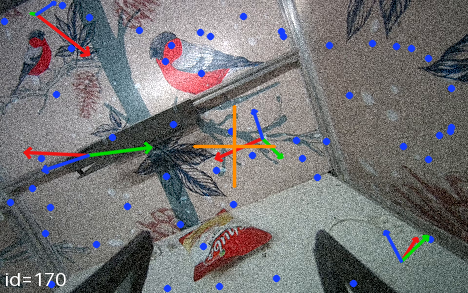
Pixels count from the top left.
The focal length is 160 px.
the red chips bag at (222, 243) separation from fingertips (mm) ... 348
